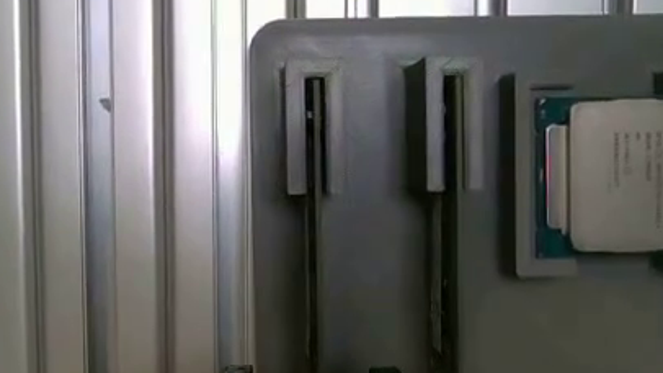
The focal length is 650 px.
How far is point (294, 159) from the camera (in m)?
0.169
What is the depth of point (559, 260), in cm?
18.2
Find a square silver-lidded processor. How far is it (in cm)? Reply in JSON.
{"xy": [636, 149], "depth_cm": 17.8}
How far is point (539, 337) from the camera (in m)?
0.192
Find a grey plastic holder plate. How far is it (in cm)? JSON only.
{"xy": [644, 360], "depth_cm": 19.4}
